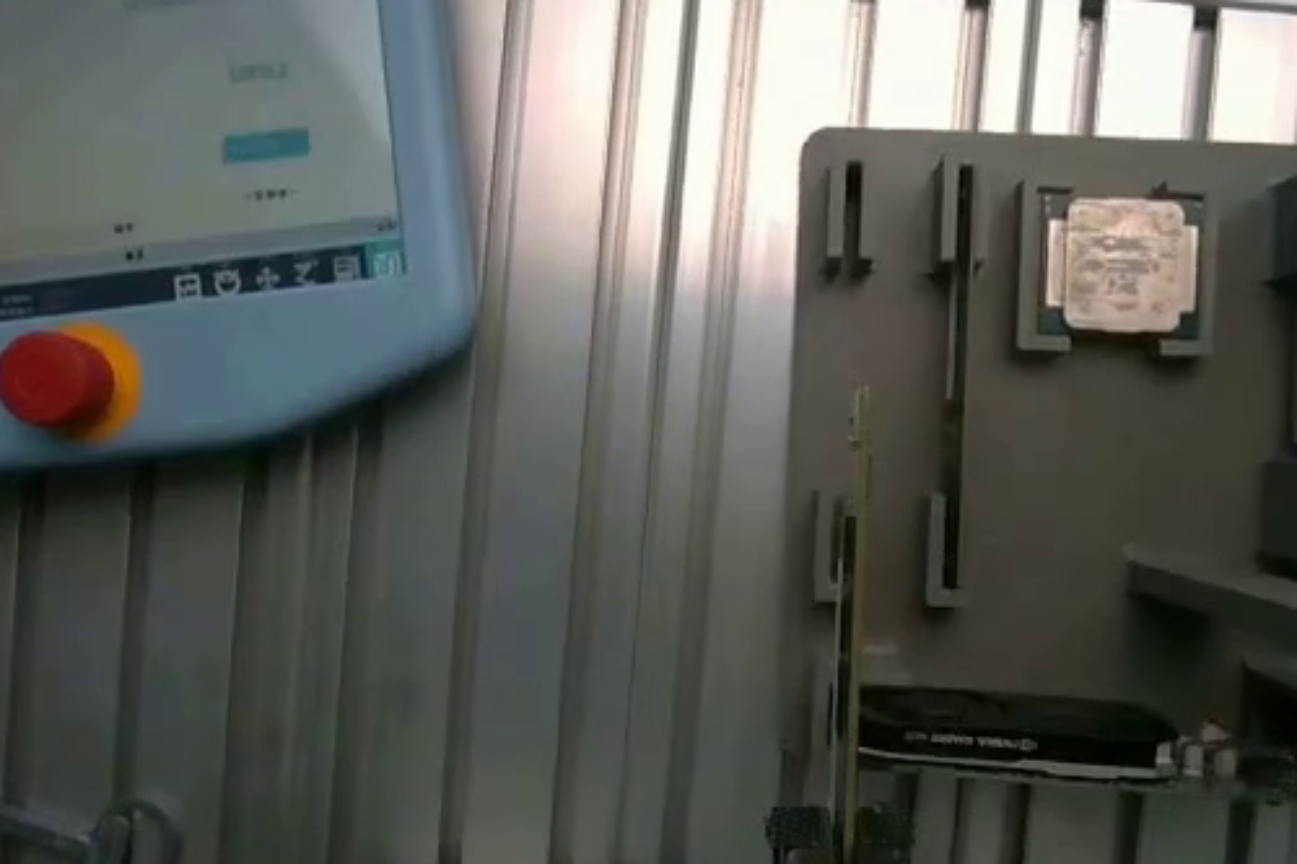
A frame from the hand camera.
[request] To grasp the square silver processor chip, what opening width is needed?
[reply] 48 millimetres
[request] The square silver processor chip — depth?
[reply] 335 millimetres
